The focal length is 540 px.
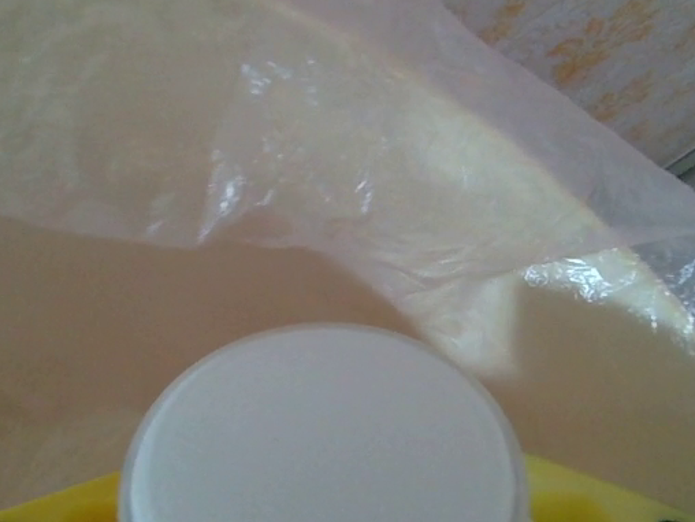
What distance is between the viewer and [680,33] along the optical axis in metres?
0.267

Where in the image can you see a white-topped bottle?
(322, 461)

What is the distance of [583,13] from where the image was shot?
210 millimetres

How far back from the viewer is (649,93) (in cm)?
32.8

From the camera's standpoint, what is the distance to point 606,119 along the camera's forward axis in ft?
1.115

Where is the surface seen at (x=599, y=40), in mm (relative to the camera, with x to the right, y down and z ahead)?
(109, -95, 236)

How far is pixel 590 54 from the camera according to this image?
0.245 metres

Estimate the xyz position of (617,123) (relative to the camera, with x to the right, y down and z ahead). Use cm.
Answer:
(17.5, -8.9, 35.5)

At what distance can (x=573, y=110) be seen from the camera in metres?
0.294

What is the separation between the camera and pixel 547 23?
20.6 centimetres

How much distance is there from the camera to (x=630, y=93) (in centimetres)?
31.4
